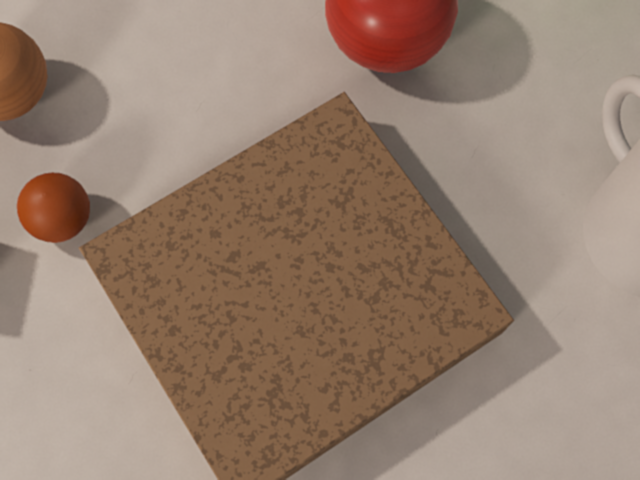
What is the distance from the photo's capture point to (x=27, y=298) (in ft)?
1.647

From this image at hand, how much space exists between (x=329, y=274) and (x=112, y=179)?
0.149 meters

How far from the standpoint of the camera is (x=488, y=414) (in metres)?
0.484

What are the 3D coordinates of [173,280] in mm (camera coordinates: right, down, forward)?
(-78, 22, 471)

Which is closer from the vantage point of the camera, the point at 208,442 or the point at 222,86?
the point at 208,442

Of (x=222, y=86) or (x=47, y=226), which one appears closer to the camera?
(x=47, y=226)

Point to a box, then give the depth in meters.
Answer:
(294,294), 0.469 meters

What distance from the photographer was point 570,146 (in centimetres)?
53.5

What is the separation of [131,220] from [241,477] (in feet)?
0.491

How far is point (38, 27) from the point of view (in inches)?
21.97

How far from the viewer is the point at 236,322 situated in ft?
1.523

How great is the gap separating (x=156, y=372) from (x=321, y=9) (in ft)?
0.840

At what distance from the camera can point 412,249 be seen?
0.478m

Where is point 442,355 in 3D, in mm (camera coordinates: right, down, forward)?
(64, 60, 460)

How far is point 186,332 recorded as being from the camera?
46.2 cm

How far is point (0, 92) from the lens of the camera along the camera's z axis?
0.494 meters

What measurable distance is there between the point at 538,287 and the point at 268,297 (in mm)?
157

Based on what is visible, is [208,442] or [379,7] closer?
[208,442]
